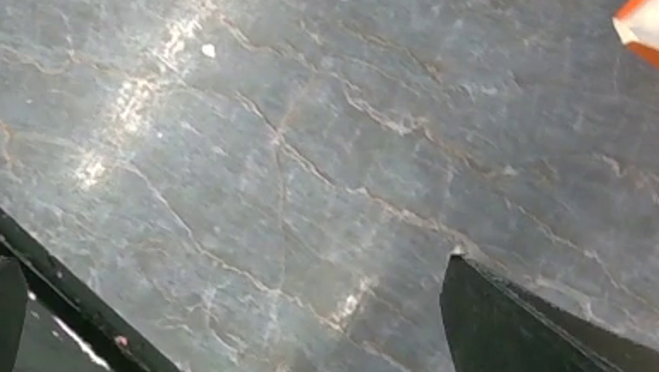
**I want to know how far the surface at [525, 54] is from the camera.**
roughly 348 millimetres

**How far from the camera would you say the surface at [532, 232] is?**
roughly 360 millimetres

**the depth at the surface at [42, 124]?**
roughly 398 millimetres

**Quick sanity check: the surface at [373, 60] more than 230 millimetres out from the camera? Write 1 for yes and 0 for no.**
1

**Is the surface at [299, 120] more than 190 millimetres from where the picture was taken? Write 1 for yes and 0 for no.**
1

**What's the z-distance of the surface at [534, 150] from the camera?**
roughly 354 millimetres

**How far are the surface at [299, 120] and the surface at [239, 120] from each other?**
roughly 31 millimetres

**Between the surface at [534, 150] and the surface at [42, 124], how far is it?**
roughly 258 millimetres

